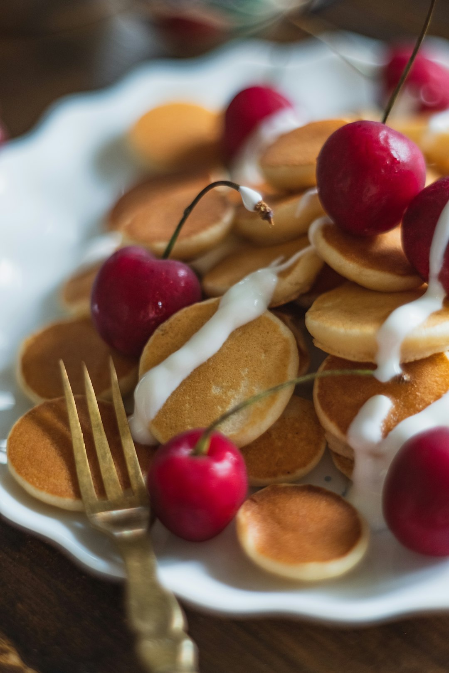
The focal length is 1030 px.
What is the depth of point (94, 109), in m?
0.338
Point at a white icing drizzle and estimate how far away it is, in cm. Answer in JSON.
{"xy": [203, 346], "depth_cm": 23.5}
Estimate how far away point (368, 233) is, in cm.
23.8
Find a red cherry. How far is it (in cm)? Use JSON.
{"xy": [369, 176], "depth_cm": 23.1}
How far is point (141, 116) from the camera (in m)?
0.340
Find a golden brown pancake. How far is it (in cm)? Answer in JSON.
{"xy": [225, 375], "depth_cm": 23.3}
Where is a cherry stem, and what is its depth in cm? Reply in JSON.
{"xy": [262, 395], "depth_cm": 20.5}
